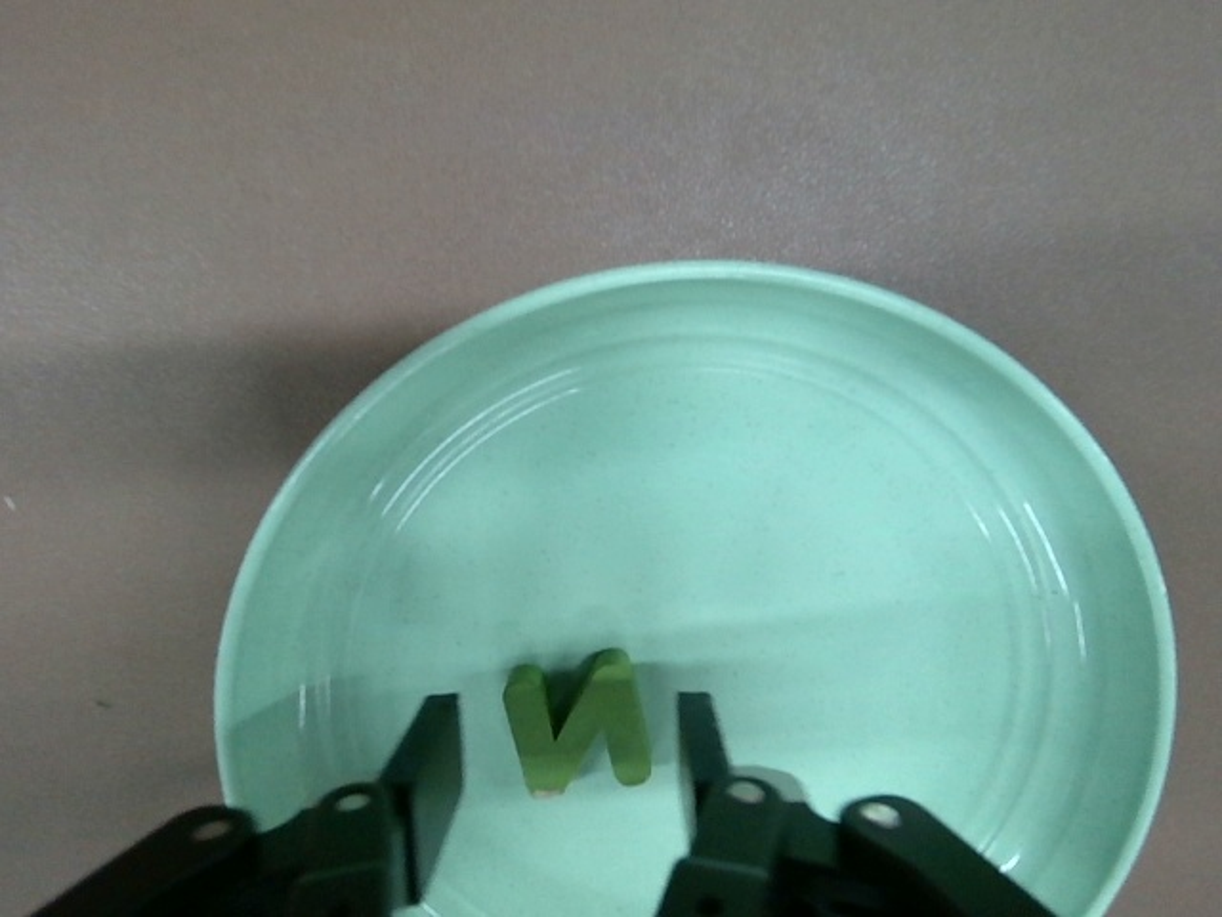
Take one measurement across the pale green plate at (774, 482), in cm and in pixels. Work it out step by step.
Real span ~ 18.2 cm
Edges: (235, 589), (1163, 589)
Span in pixels = 1163 - 235 = 928 px
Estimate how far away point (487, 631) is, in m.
0.17
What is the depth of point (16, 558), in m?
0.17
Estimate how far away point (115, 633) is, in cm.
17.0
